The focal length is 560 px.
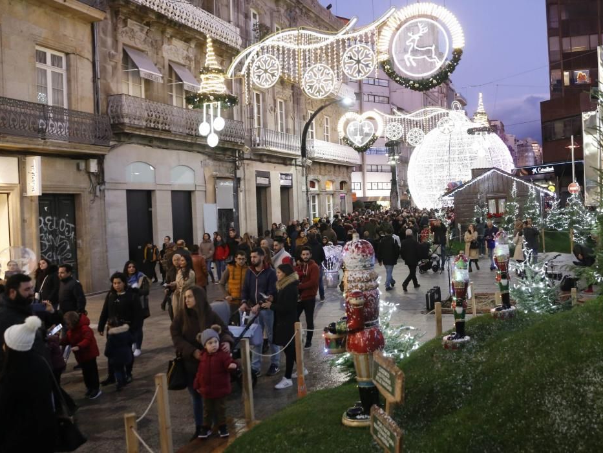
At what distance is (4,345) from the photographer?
471 cm

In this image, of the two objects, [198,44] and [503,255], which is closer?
[503,255]

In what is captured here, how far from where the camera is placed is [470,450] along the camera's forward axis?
3.73 metres

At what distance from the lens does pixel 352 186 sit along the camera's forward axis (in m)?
61.7

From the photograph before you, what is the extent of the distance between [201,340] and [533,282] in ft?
15.7

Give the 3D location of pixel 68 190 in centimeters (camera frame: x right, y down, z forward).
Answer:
(-643, -99, 1558)

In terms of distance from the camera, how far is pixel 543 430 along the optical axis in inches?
148

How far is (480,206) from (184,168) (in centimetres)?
1313

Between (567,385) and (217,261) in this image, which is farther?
(217,261)

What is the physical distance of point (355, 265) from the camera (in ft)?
15.6

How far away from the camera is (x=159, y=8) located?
18441mm

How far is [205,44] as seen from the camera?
70.1 feet

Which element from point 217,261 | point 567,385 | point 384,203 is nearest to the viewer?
point 567,385

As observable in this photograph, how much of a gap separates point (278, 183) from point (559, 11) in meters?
39.5

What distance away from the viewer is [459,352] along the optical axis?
533 centimetres

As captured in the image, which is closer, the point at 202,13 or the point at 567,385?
the point at 567,385

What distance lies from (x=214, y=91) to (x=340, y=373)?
734 centimetres

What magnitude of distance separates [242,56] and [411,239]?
6.09m

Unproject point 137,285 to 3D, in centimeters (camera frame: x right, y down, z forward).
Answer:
(-253, 91, 873)

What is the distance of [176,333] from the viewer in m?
5.90

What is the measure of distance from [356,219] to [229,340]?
2167cm

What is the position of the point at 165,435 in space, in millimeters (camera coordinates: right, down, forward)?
(-1127, 1736, 4688)

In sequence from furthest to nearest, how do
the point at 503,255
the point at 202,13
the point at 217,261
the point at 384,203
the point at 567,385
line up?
1. the point at 384,203
2. the point at 202,13
3. the point at 217,261
4. the point at 503,255
5. the point at 567,385
